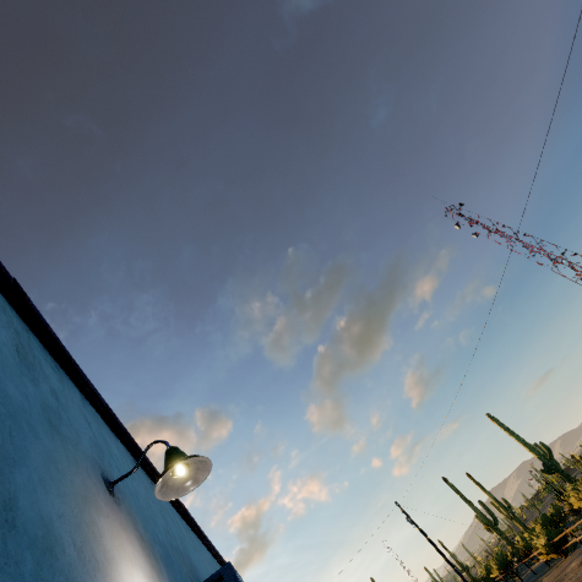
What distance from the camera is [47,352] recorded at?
10.8ft

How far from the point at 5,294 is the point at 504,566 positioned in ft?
143

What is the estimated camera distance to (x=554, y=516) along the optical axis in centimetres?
3228

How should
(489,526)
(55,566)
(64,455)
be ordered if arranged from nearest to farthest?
(55,566) < (64,455) < (489,526)

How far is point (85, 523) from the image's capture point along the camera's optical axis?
6.65ft

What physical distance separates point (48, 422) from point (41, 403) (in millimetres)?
137

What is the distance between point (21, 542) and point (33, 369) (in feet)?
5.14

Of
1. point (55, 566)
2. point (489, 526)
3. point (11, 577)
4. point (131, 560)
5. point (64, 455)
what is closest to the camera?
point (11, 577)

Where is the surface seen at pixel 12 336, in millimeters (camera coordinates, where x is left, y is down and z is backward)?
(1896, 322, -2587)

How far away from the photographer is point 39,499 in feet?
5.49

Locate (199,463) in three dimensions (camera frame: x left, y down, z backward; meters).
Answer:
(0.73, 1.38, -3.00)

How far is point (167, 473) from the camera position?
2832 mm

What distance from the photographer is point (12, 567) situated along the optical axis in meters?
1.22

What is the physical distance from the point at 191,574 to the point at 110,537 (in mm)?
2597

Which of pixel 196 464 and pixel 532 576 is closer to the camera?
pixel 196 464

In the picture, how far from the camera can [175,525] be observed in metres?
5.05

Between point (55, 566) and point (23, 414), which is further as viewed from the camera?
point (23, 414)

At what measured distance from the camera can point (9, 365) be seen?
2213 mm

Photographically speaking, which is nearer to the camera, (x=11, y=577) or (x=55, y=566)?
(x=11, y=577)

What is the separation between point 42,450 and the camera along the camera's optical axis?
78.9 inches

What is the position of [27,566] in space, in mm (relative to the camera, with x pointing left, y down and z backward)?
(934, 981, -1303)

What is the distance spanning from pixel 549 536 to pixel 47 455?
2637cm

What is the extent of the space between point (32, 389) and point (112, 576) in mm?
1201
